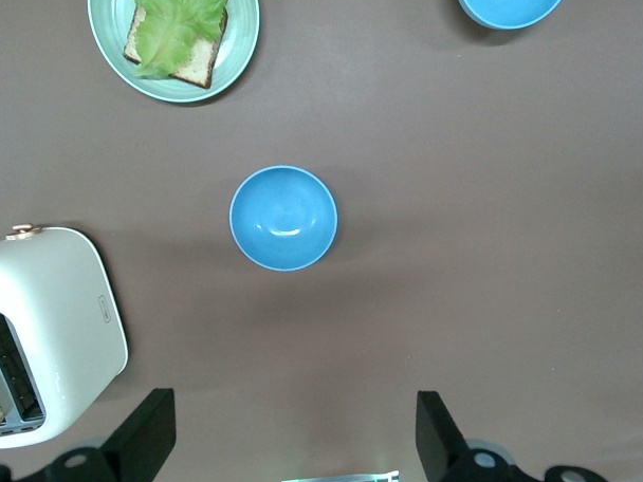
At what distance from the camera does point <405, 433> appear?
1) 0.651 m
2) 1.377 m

1) 0.651 m

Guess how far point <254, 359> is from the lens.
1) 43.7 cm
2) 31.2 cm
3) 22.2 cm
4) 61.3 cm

4) 61.3 cm

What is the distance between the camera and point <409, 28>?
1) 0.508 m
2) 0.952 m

1) 0.508 m

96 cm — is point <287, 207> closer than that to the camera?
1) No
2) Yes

2) Yes

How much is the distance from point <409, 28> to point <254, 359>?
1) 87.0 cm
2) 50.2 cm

2) 50.2 cm

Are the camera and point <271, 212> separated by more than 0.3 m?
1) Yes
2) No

1) Yes

